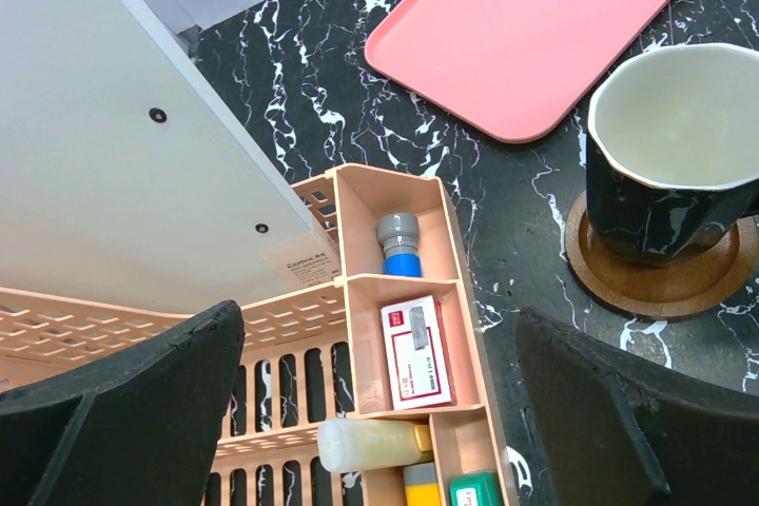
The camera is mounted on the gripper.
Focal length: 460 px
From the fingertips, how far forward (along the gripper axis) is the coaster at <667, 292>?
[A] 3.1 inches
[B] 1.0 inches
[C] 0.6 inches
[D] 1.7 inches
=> A
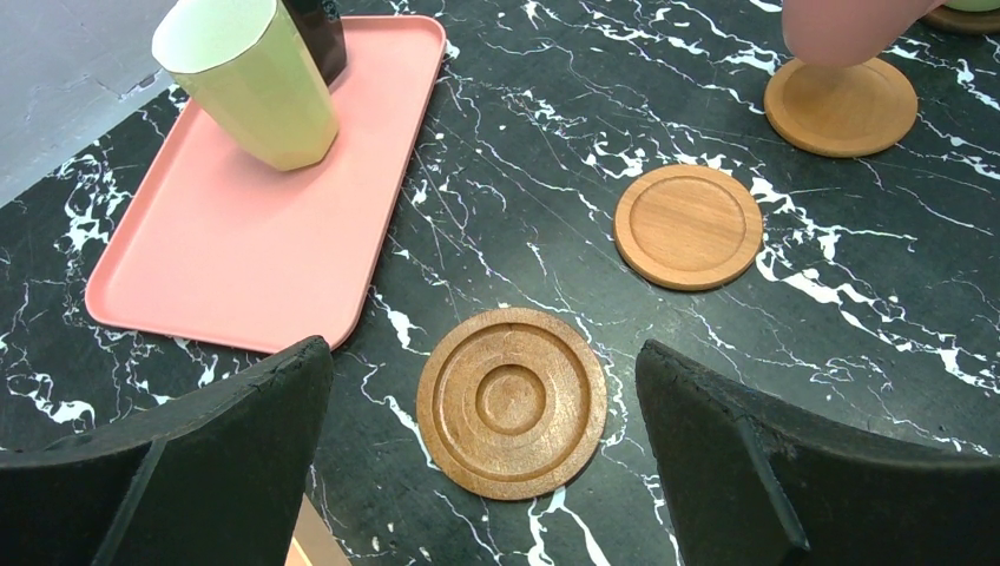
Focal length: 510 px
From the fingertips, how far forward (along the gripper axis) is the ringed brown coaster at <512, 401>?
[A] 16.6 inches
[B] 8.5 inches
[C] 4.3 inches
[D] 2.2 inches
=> D
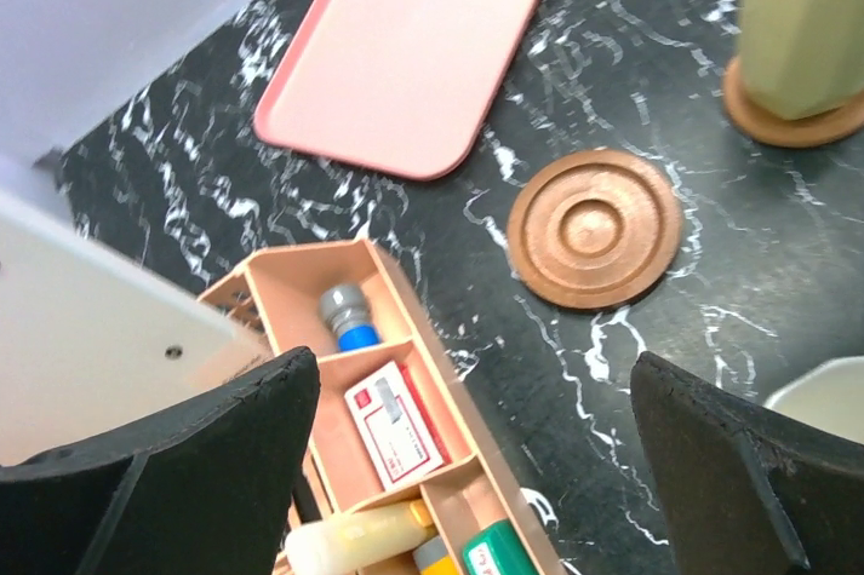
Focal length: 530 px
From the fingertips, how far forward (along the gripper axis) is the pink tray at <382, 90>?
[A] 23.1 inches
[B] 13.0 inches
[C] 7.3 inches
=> B
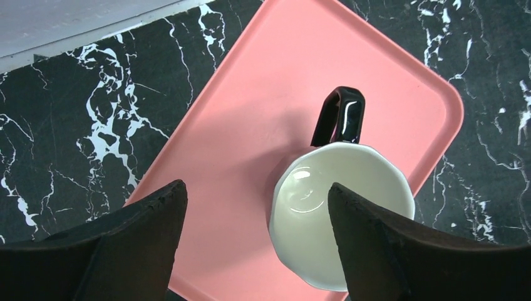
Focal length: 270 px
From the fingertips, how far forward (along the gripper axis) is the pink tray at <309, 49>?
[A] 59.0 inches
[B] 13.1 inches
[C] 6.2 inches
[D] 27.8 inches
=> C
